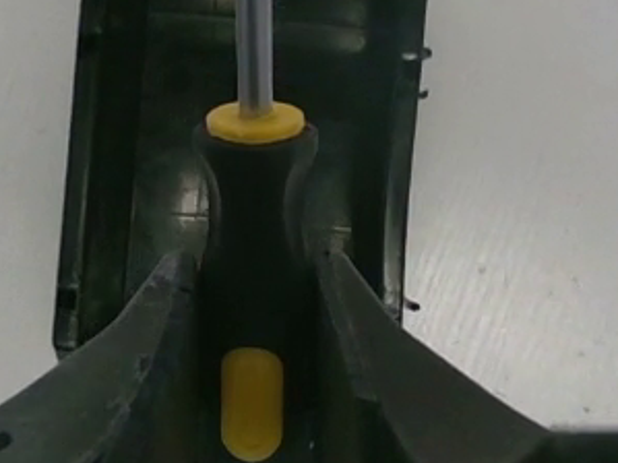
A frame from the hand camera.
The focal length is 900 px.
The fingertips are 237 mm off the table.
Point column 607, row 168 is 0 mm above the table.
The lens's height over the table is 386 mm.
